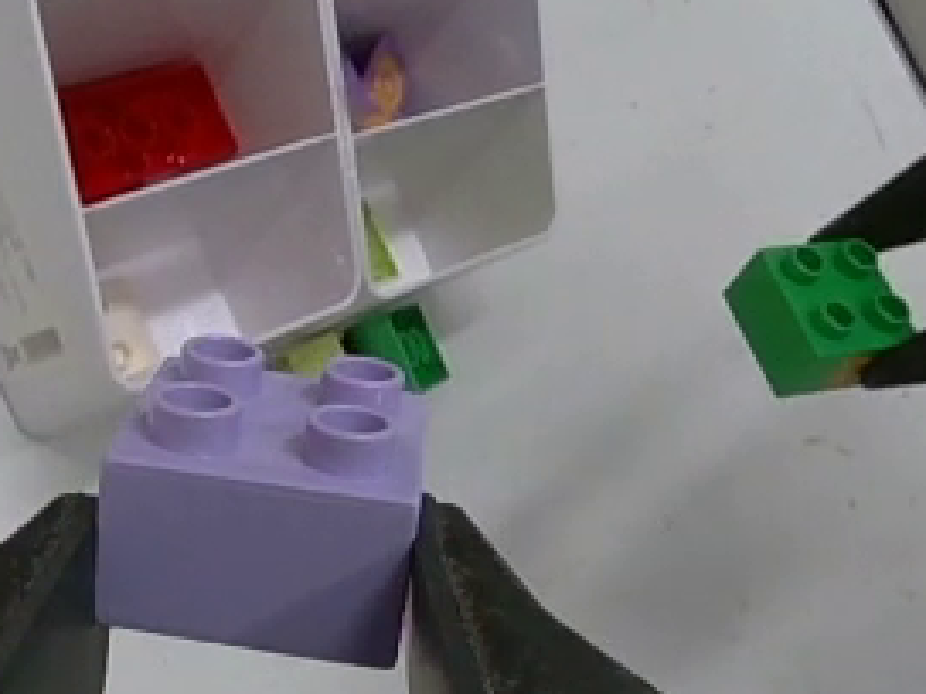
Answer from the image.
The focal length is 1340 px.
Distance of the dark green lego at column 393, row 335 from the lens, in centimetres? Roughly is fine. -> roughly 45 centimetres
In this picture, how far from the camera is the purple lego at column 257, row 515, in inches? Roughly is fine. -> roughly 5 inches
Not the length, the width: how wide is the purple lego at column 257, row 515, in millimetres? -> roughly 31 millimetres
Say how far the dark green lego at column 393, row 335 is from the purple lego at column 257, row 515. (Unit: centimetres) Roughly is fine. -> roughly 32 centimetres
